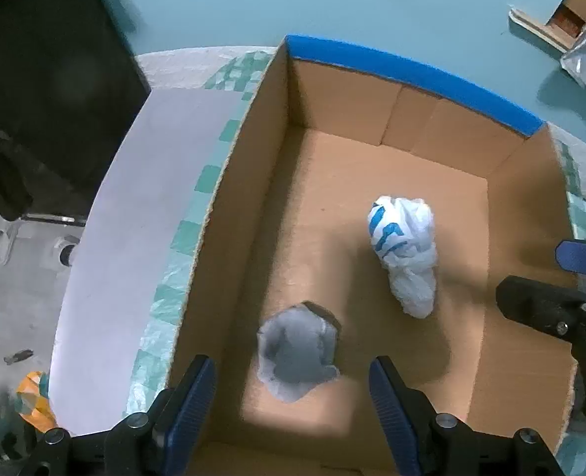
### At what distance from the camera does the point at (341, 362) appear? Reply in plain English.
The depth is 22.0 cm.

### what is distance between the point at (468, 58) and the point at (374, 389)
Reply in plain English.
It comes to 88.3 cm.

### From where this photo was taken, how far away is the point at (81, 257)? Reply in plain English.
Maybe 24.7 cm.

### Checking: how far is the point at (94, 123) from my camera right now? Reply in plain English.
Estimated at 66.3 cm.

### How much further from the camera does the point at (468, 58) appear to be than the point at (374, 389)? Reply in plain English.
By about 52.0 cm.

